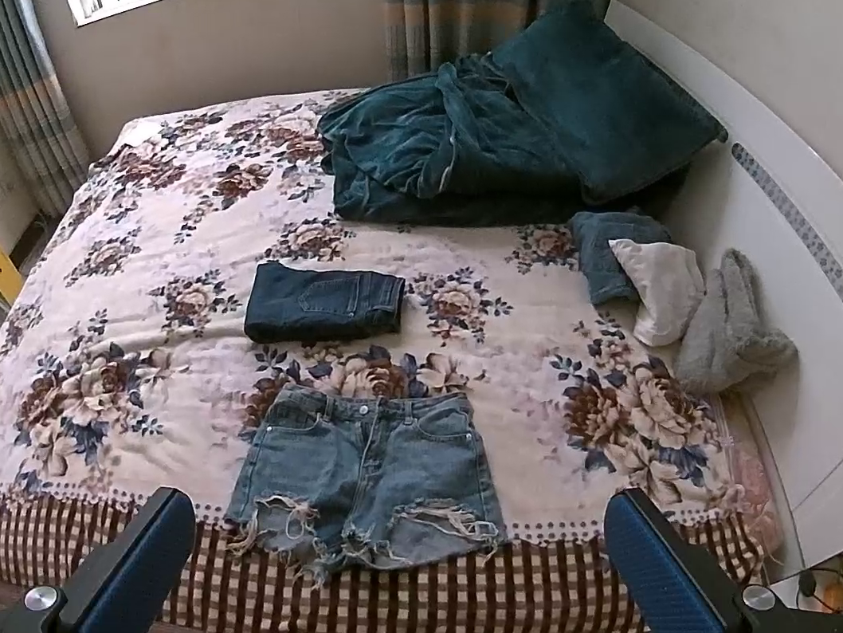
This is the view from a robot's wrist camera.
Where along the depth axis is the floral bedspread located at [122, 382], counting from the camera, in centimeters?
roughly 90 centimeters
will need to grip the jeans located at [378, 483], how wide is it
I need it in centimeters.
roughly 43 centimeters
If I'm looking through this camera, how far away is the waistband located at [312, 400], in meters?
roughly 0.86 meters
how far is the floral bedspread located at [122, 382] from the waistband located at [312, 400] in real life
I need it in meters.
roughly 0.42 meters
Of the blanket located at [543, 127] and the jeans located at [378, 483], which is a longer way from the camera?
the blanket
